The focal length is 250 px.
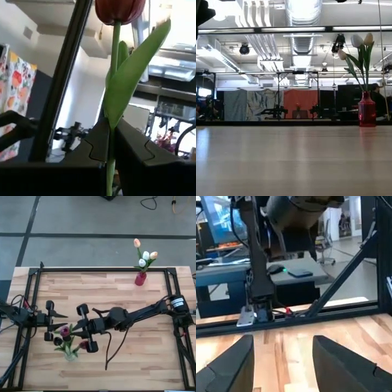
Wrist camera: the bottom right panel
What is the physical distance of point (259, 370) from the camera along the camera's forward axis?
52.2 centimetres

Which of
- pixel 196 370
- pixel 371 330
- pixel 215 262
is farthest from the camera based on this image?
pixel 215 262

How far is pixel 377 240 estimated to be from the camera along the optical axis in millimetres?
698

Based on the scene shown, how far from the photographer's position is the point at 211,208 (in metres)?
1.016

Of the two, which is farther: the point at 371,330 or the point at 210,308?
the point at 210,308

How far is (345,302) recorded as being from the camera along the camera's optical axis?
0.857 meters

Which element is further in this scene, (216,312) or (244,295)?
(216,312)

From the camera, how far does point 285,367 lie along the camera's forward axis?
1.718 ft

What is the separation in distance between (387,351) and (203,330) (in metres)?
0.515

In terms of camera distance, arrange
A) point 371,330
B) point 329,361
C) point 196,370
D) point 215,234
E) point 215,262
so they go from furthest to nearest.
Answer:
point 215,262 > point 215,234 > point 371,330 > point 196,370 > point 329,361

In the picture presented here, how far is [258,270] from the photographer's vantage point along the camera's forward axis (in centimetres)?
64.6

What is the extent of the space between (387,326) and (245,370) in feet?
2.131

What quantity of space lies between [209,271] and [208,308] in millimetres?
459

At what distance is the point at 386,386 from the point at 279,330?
0.652 meters

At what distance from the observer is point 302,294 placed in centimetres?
106.5

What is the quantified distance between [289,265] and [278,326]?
648 mm

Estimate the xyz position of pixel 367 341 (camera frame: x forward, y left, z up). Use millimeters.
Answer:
(602, -170, -113)

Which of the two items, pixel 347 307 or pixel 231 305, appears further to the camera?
pixel 231 305

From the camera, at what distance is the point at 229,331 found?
0.723 m

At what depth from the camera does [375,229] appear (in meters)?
0.692

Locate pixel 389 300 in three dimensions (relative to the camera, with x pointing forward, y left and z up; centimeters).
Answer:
(74.3, -26.9, -1.9)

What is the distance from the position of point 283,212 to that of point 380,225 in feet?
1.693

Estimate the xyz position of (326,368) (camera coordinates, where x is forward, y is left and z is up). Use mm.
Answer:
(90, -11, -27)
